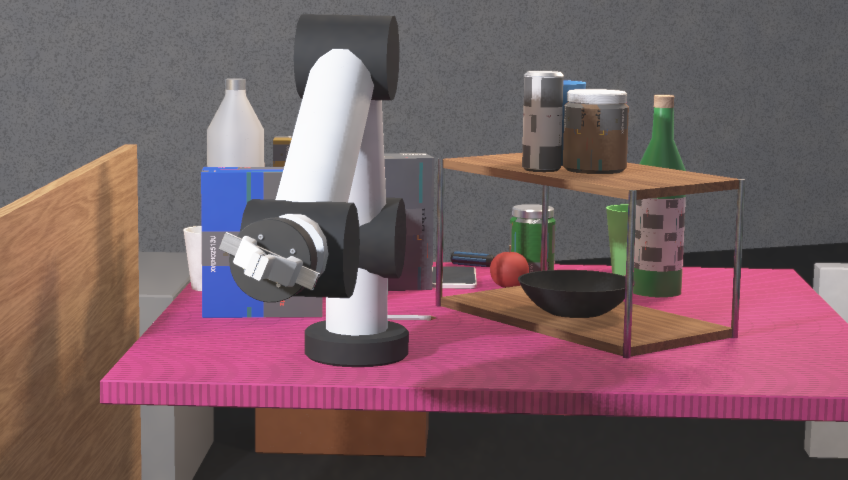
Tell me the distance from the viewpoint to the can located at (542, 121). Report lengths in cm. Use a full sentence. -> From the viewpoint of this photo, the can located at (542, 121) is 223 centimetres away.
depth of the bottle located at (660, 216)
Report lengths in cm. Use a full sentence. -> From the look of it, the bottle located at (660, 216) is 247 centimetres from the camera.
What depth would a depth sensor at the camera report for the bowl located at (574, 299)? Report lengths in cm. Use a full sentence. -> In this image, the depth of the bowl located at (574, 299) is roughly 224 centimetres.
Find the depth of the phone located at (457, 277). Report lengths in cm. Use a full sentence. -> The phone located at (457, 277) is at a depth of 258 centimetres.
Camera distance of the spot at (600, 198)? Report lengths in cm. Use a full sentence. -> From the viewpoint of this photo, the spot at (600, 198) is 641 centimetres away.
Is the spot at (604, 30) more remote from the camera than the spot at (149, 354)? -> Yes
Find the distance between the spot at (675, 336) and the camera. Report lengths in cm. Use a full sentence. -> The spot at (675, 336) has a depth from the camera of 218 centimetres.
